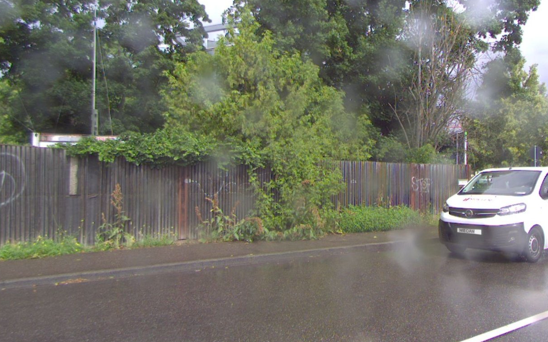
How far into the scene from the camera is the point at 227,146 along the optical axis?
11164 mm

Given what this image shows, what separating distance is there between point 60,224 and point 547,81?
34285mm

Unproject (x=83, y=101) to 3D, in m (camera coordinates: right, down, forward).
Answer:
(-10.06, -3.56, 24.42)

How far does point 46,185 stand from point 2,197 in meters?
0.74

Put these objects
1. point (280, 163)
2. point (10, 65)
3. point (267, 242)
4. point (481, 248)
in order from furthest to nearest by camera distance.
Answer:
point (10, 65)
point (280, 163)
point (267, 242)
point (481, 248)

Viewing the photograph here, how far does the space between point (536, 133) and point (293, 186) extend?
28.1 metres

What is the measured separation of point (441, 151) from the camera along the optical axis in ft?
53.9

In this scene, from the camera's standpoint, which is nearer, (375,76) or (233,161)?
(233,161)

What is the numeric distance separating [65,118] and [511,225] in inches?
997

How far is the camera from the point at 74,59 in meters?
27.5

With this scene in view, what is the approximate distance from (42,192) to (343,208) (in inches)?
301

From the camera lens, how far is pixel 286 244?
10884 millimetres

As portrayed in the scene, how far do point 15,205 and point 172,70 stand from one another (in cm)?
645

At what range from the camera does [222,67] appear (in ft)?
45.0

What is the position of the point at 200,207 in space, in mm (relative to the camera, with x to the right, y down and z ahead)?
(-1759, 862, 10975)

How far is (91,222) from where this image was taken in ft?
31.8

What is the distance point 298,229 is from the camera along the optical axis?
429 inches

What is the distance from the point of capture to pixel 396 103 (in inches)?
701

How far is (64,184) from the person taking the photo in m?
9.41

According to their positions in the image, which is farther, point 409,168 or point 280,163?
point 409,168

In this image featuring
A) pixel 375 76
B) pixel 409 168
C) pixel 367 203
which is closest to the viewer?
pixel 367 203

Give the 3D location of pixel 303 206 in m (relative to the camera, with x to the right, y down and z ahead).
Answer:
(0.79, 0.90, 11.74)

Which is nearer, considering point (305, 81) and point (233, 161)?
point (233, 161)
